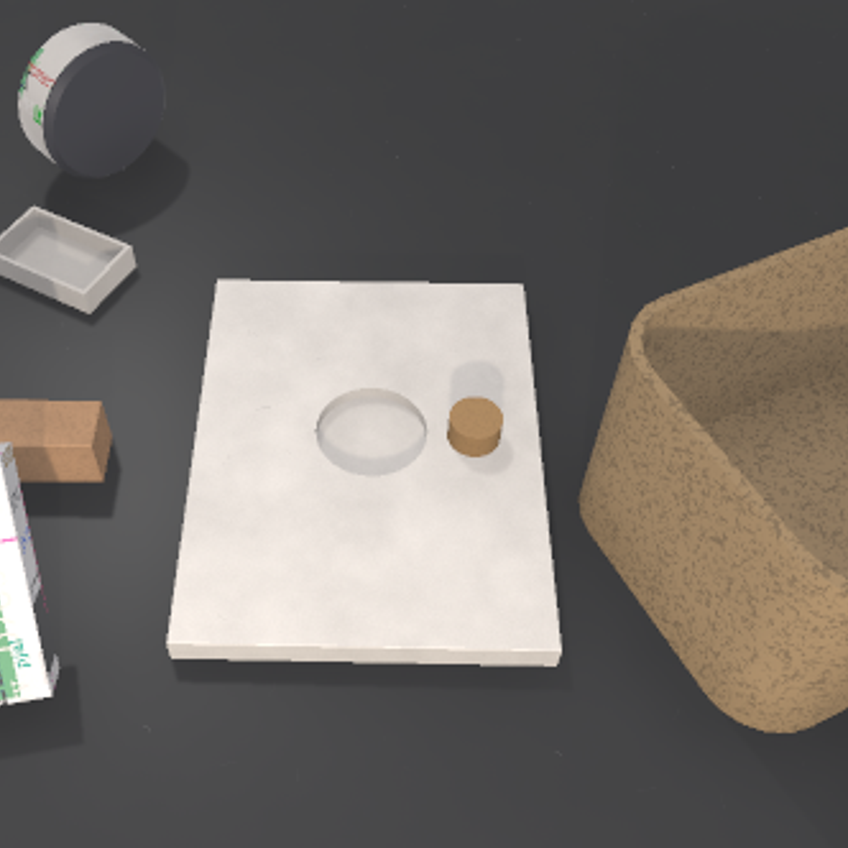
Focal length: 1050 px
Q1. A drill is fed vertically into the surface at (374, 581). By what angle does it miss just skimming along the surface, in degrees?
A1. 90 degrees.

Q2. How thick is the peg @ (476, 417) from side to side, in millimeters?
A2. 26 millimeters.

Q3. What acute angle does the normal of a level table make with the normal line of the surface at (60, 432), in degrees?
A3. 2 degrees.

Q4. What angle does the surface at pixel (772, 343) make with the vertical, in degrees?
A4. 0 degrees.

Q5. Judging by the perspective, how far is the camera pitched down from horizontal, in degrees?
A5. 52 degrees.

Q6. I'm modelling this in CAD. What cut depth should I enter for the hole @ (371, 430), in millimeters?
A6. 7 millimeters.

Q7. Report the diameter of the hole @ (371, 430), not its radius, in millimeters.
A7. 55 millimeters.

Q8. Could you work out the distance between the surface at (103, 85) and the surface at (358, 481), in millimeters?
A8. 287 millimeters.

